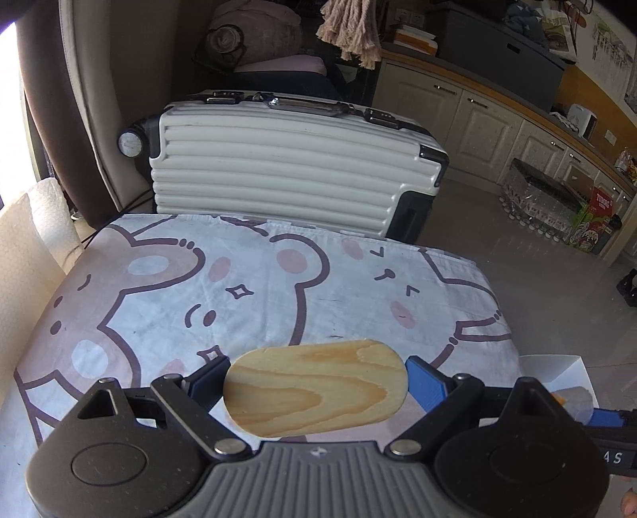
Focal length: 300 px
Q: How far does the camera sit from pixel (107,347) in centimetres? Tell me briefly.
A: Around 29.2 cm.
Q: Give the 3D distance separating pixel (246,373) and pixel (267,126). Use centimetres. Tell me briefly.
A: About 37.1 cm.
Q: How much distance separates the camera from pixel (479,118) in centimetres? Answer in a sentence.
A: That's 101.4 cm.
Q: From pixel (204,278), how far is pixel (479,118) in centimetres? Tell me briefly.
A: Close to 131.5 cm.
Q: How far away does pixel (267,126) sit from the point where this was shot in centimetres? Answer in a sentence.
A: It's 37.4 cm away.
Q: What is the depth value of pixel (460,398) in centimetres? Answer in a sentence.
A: The camera is 8.0 cm from pixel (460,398).
